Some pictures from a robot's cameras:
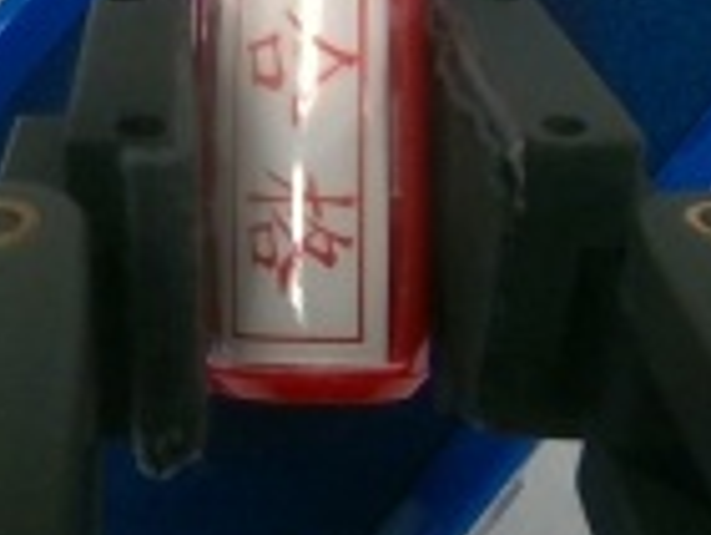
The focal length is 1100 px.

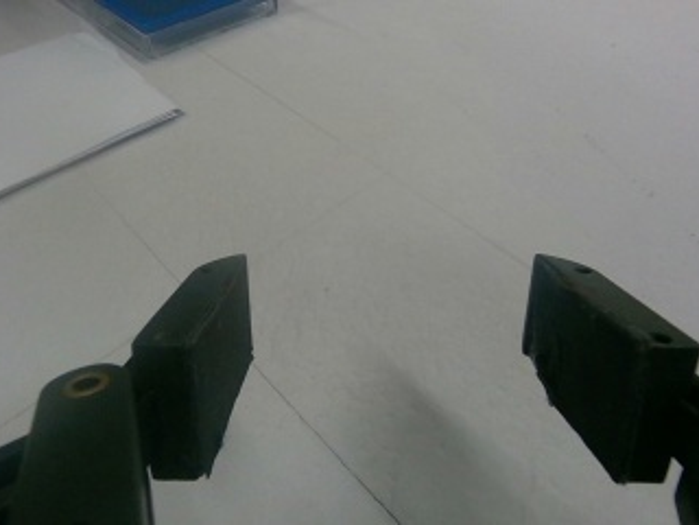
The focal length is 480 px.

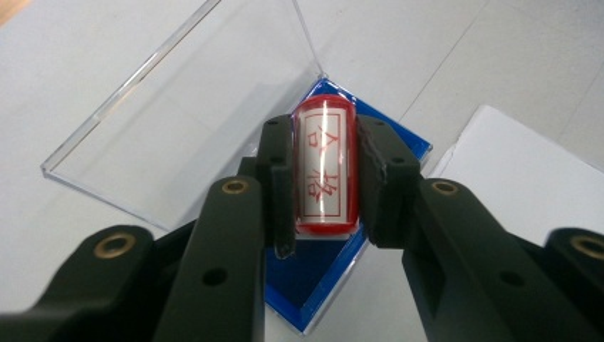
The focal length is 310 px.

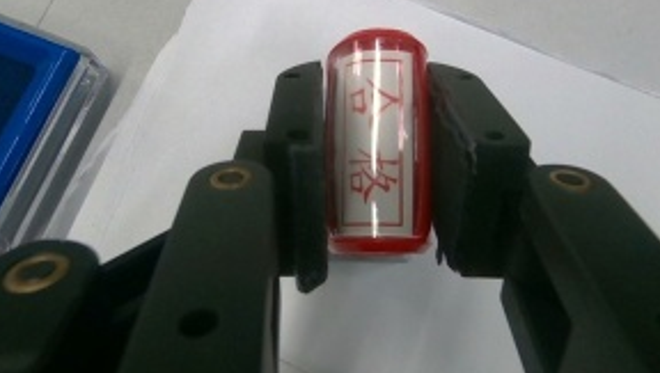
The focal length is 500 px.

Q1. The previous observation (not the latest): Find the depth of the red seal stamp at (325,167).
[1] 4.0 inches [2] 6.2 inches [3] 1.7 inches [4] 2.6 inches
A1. 1

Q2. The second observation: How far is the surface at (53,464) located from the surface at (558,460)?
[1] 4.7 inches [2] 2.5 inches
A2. 1

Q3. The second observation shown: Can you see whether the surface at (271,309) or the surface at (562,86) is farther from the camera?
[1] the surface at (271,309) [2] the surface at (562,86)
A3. 2

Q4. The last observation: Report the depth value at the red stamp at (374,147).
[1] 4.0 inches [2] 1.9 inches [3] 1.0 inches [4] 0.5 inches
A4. 1

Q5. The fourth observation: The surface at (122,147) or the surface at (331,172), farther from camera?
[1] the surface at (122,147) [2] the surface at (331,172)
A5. 1

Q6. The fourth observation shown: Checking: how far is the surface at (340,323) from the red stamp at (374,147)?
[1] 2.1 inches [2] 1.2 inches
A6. 1

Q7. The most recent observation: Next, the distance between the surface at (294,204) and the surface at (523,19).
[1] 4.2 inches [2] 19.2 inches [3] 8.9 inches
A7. 1

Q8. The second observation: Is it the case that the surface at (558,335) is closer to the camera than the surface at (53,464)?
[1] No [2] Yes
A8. 1

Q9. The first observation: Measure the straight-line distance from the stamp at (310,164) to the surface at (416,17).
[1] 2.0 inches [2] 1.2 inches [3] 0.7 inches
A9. 3

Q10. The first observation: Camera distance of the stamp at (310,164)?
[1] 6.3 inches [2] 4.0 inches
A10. 2

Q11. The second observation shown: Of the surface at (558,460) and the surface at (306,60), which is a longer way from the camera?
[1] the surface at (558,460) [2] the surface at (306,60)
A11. 2

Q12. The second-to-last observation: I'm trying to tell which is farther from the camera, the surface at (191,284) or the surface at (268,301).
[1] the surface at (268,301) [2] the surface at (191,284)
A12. 1

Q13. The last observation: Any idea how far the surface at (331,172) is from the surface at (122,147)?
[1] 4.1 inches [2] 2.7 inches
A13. 2

